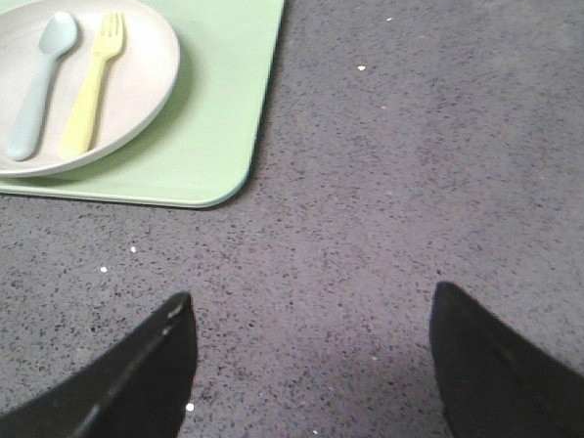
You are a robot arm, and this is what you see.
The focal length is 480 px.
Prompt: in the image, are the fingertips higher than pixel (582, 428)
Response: Yes.

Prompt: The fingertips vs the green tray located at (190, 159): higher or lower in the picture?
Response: Lower.

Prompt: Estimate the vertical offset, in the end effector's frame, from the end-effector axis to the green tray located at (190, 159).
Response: Down 32 mm.

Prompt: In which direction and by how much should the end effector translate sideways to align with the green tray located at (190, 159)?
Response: Left 93 mm.

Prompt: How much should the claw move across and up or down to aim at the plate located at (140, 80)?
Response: Left 146 mm, then up 16 mm.

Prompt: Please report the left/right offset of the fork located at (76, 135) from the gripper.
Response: Left 181 mm.

